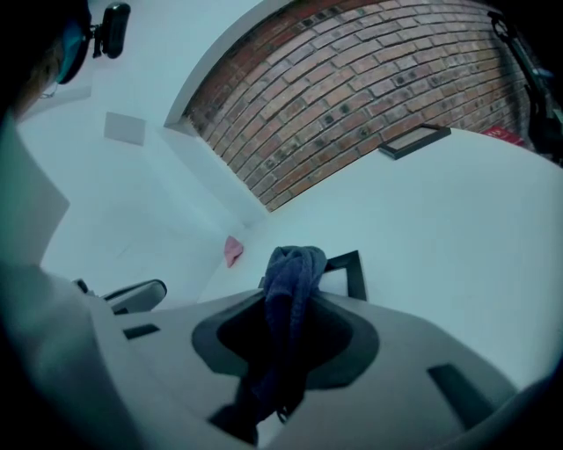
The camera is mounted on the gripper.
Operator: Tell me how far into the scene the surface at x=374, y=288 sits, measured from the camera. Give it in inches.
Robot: 3.9 inches
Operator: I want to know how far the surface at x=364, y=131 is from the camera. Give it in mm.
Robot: 432 millimetres
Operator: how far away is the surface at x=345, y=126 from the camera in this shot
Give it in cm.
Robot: 44.0 centimetres
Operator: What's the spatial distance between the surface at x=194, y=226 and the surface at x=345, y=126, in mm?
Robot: 783 millimetres
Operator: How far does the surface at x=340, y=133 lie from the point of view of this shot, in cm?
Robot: 46.1 centimetres
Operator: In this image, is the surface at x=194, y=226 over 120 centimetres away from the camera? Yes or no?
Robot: No
